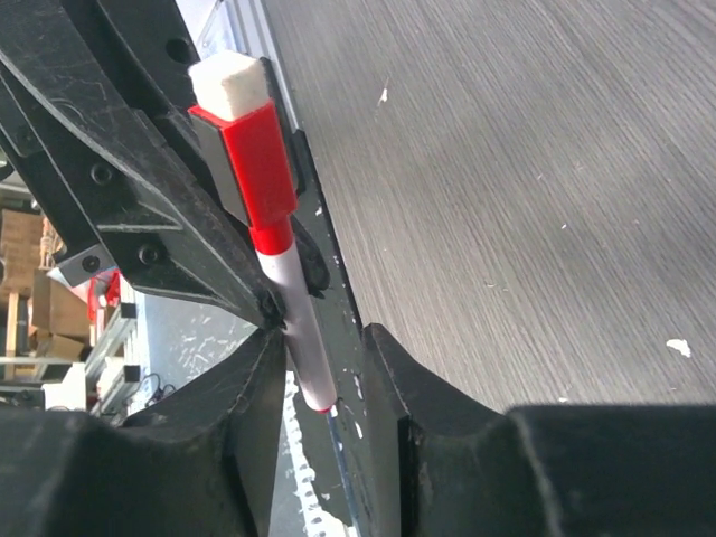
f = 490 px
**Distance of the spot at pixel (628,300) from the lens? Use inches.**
9.7

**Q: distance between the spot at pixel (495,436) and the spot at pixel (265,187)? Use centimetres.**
6.9

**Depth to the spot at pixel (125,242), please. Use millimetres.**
157

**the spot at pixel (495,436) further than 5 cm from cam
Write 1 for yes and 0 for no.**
0

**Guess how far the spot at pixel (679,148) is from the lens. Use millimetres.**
238

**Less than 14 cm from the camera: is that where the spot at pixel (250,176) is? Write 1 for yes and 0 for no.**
1

